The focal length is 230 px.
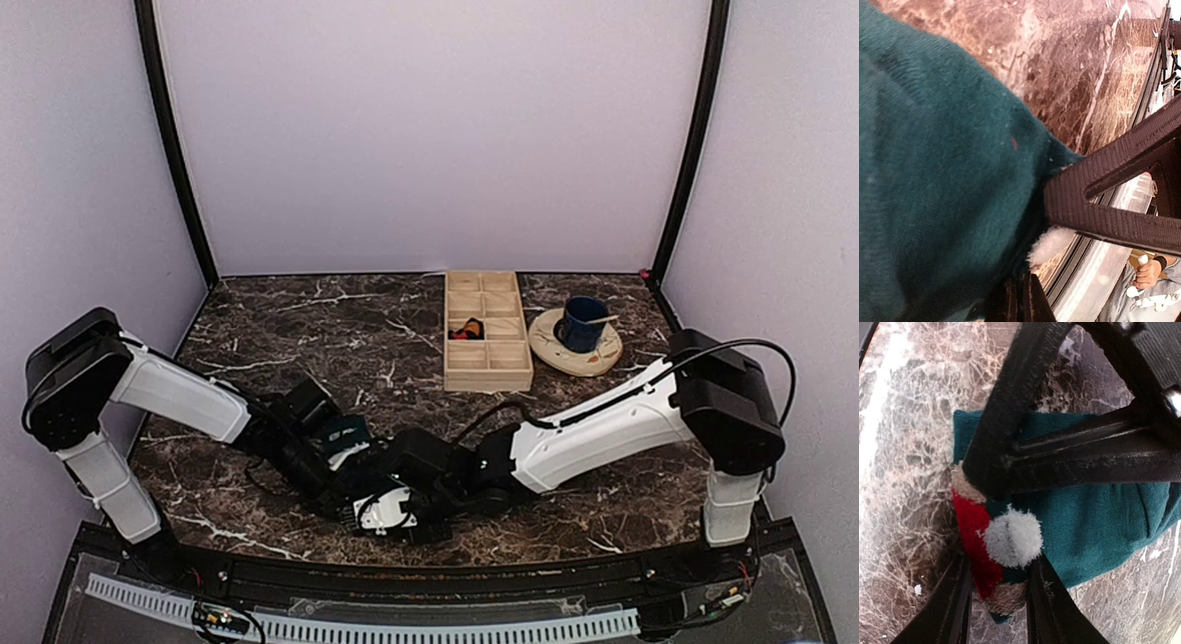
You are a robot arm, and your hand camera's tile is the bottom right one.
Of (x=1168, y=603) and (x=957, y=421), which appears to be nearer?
(x=957, y=421)

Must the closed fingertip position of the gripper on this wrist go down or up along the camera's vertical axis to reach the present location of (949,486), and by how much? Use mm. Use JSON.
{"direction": "up", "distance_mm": 29}

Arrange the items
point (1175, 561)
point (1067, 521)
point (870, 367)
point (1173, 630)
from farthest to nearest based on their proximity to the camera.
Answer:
1. point (1173, 630)
2. point (1175, 561)
3. point (1067, 521)
4. point (870, 367)

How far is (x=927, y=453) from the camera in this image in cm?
8.0

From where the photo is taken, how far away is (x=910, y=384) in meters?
0.07

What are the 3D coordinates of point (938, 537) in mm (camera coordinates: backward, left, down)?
(-85, 32, 22)

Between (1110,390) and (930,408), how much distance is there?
0.300 ft

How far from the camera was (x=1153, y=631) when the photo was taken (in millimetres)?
171

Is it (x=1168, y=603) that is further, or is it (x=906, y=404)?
(x=1168, y=603)

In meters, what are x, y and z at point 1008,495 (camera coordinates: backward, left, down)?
(-0.082, 0.004, 0.004)

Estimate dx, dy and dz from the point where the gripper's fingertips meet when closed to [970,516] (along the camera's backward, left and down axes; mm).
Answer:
(0, 11, -18)

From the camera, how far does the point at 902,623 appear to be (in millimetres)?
81

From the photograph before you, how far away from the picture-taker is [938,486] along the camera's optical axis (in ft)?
0.27

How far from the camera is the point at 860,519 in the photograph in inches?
2.84

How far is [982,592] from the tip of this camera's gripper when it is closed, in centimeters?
1.7

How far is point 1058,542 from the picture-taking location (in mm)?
97

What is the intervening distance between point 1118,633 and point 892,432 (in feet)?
0.65

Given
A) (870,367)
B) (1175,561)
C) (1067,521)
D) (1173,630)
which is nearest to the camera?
(870,367)

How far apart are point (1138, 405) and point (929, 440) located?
77 mm

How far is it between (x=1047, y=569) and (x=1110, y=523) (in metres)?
0.05

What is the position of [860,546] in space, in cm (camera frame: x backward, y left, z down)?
(-7.3, 6.2, 2.6)

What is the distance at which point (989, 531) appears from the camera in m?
0.08

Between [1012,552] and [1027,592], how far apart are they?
0.02 m

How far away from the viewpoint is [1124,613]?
5.53 inches

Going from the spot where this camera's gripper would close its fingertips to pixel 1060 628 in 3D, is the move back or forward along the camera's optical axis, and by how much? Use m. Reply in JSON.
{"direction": "back", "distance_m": 0.037}

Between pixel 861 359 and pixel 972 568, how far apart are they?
0.09 meters
